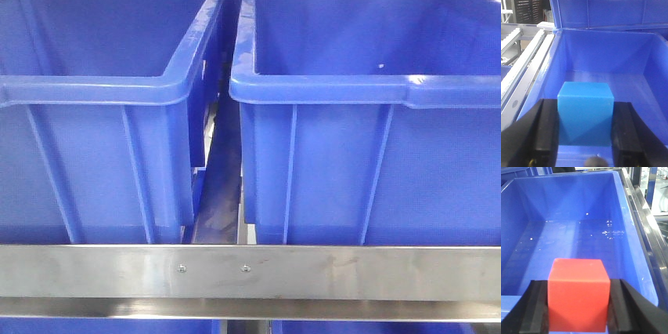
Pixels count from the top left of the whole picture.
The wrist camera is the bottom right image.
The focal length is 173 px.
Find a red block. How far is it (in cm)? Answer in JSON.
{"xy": [578, 291], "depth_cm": 9.3}
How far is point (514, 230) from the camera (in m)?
0.557
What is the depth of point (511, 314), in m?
0.081
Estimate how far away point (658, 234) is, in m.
0.546
